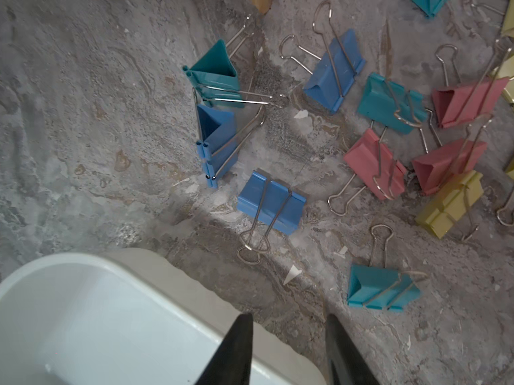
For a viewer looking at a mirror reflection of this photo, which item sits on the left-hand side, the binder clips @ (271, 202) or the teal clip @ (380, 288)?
The teal clip.
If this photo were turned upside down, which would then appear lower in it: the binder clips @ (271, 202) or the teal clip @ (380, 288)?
The binder clips.
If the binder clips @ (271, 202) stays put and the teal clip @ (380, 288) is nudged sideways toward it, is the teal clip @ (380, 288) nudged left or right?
Left.
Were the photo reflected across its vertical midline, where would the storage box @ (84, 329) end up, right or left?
Right.
